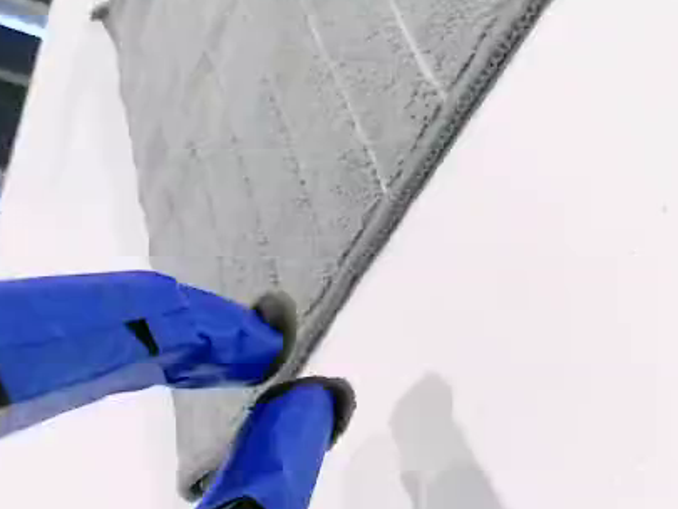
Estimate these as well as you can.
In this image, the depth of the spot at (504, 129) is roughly 17.4 cm.
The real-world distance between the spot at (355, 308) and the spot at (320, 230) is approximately 3.1 cm.
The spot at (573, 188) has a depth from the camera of 15.4 cm.
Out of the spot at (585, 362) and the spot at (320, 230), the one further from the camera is the spot at (320, 230).
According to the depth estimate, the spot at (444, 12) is 19.5 cm from the camera.
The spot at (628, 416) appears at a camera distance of 13.1 cm.
